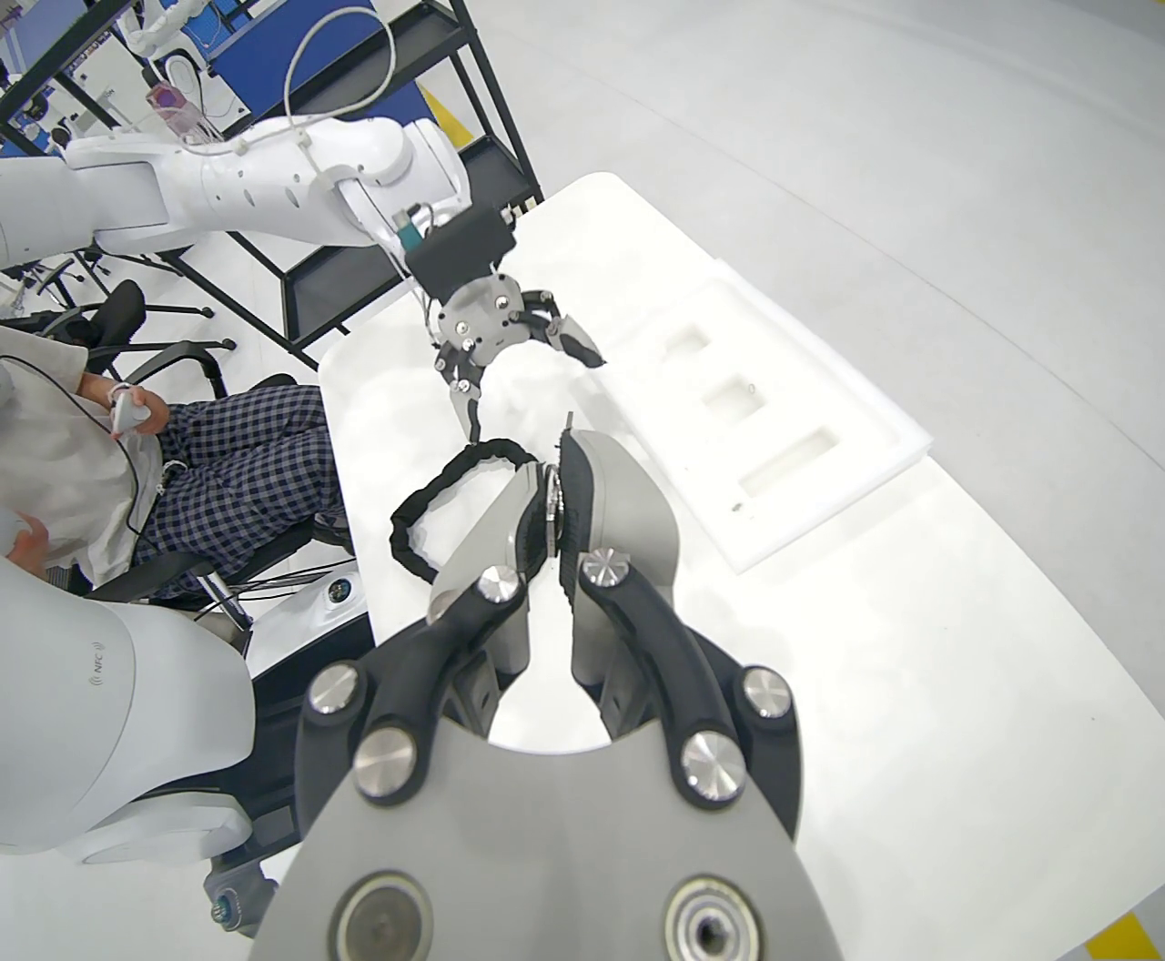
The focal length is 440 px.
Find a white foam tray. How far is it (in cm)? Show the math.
Pixel: (762, 429)
Edge pixels: (663, 470), (830, 348)
Apparent size = sqrt((830 - 663)**2 + (470 - 348)**2) = 207 px
True size ~ 20.6 cm
Depth = focal length * true size / apparent size = 440 * 20.6 / 207 = 43.8 cm
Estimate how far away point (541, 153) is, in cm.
189.0
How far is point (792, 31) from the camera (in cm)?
170.3
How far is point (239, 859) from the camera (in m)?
0.69
